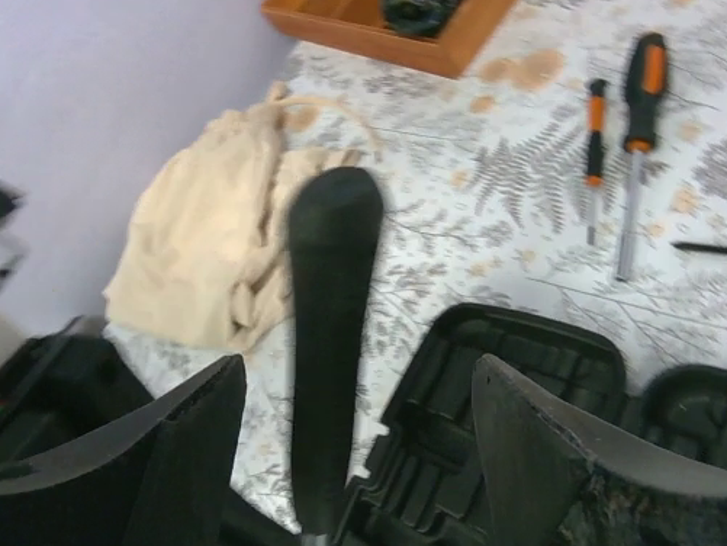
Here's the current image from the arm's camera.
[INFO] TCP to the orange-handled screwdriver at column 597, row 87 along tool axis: 13.1 inches.
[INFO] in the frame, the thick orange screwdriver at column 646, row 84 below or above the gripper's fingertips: Above.
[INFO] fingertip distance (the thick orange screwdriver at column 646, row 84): 14.6 inches.
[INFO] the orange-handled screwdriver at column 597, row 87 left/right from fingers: Right by 7.4 inches.
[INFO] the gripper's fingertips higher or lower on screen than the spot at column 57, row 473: Higher.
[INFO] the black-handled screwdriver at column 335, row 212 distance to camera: 3.8 inches.
